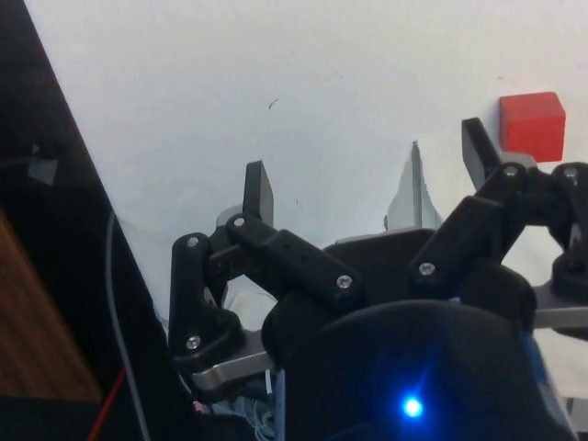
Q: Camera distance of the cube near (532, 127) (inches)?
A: 19.8 in
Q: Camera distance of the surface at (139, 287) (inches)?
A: 49.3 in
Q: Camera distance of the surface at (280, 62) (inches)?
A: 22.1 in
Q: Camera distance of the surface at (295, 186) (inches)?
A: 25.5 in
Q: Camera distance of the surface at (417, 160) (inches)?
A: 23.5 in
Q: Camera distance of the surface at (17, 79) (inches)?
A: 62.1 in
